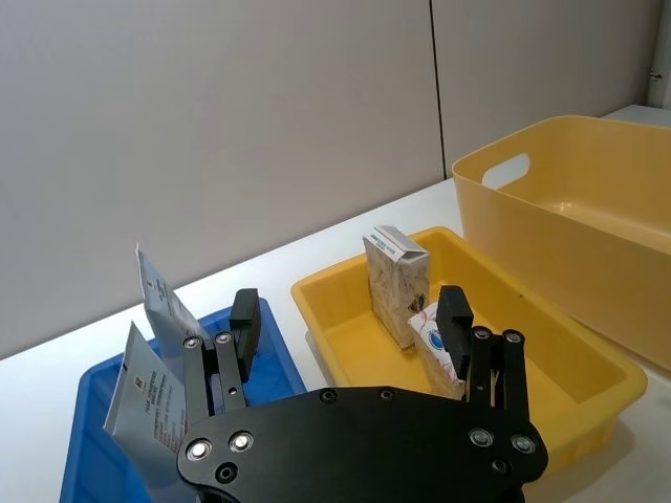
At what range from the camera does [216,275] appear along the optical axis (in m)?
0.58

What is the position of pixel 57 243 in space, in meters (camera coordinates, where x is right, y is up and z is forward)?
(-0.333, 0.011, 0.491)

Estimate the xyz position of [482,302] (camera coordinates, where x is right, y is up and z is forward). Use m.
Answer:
(0.147, -0.049, 0.407)

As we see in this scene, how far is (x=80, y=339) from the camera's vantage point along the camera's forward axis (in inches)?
20.27

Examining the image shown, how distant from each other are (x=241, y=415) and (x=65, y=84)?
1.485ft

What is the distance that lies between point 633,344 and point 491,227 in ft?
0.53

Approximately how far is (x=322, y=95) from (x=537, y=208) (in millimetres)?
323

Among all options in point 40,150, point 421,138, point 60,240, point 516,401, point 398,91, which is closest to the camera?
point 516,401

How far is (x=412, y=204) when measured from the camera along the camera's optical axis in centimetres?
67.0

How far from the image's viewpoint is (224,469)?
0.10 m

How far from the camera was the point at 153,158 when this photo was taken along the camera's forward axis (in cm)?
49.4

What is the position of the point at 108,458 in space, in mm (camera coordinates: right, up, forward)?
(-190, -173, 344)

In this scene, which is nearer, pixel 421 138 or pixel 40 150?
pixel 40 150

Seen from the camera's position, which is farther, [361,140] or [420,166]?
[420,166]

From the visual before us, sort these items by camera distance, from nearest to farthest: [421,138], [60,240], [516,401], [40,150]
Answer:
[516,401] → [40,150] → [60,240] → [421,138]

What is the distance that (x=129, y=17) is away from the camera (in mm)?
416

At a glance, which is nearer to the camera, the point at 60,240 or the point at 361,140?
the point at 60,240

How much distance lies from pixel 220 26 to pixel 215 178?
17.8 cm

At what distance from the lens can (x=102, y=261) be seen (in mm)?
524

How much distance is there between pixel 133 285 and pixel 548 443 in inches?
20.21

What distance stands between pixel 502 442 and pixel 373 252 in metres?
0.29

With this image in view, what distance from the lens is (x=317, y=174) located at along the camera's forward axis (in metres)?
0.60

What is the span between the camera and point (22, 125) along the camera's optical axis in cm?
42.2
